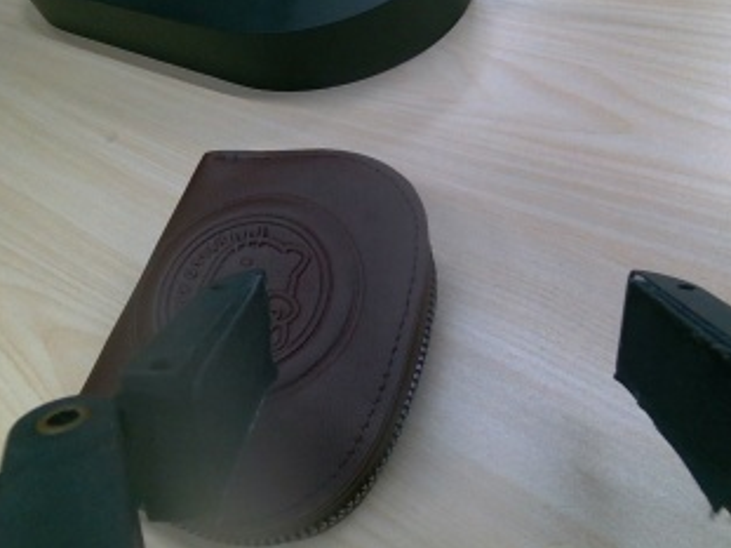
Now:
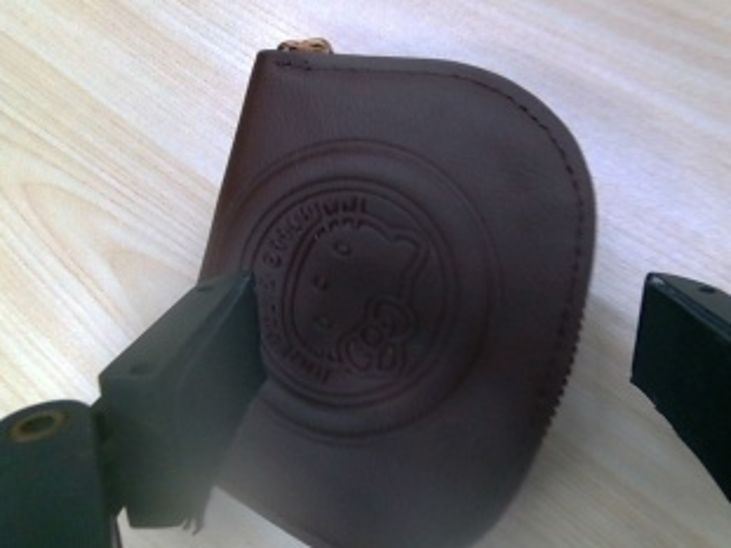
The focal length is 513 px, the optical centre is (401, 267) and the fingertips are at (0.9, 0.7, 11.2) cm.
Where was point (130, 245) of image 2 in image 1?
[67, 324]
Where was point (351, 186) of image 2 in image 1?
[257, 220]
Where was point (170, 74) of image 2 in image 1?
[135, 202]
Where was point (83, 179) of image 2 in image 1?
[40, 278]
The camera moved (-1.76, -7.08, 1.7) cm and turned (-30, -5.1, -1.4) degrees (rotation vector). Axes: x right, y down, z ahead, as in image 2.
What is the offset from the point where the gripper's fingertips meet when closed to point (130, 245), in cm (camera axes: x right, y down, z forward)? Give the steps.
In image 1: (67, 324)
Lens distortion: small
Without the rotation = (67, 324) rotated by (30, 5.1, 1.4) degrees = (106, 38)
Shift in y = 38 - 245 = -207 px
Pixels from centre = 38 - 267 = -229 px
Depth = (focal length × move down - pixels from centre × move ahead) / shift = (513 × (-7.08) - (-229) × 1.7) / (-207) = (-3632.04 - (-389.3)) / (-207) = -3242.74 / (-207) = 15.7 cm
Right of the camera = (x - centre x) × depth / focal length = (130 - 401) × 15.7 / 513 = -8.3 cm
Down from the camera = (y - centre y) × depth / focal length = (245 - 267) × 15.7 / 513 = -0.7 cm
From the fingertips = (right, down, depth) - fingertips = (-8.3, -0.7, 15.7) - (0.9, 0.7, 11.2) = (-9.2, -1.4, 4.5) cm
Between the fingers? no
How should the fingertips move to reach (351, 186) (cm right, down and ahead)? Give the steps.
In image 1: (257, 220)
Lens distortion: small
Without the rotation = (257, 220) rotated by (30, 5.1, 1.4) degrees = (286, -94)
Shift in y = -94 - 186 = -280 px
Pixels from centre = -94 - 267 = -361 px
Depth = (focal length × move down - pixels from centre × move ahead) / shift = (513 × (-7.08) - (-361) × 1.7) / (-280) = (-3632.04 - (-613.7)) / (-280) = -3018.34 / (-280) = 10.8 cm
Right of the camera = (x - centre x) × depth / focal length = (351 - 401) × 10.8 / 513 = -1.1 cm
Down from the camera = (y - centre y) × depth / focal length = (186 - 267) × 10.8 / 513 = -1.7 cm
From the fingertips = (right, down, depth) - fingertips = (-1.1, -1.7, 10.8) - (0.9, 0.7, 11.2) = (-2.0, -2.4, -0.4) cm
Between the fingers? no
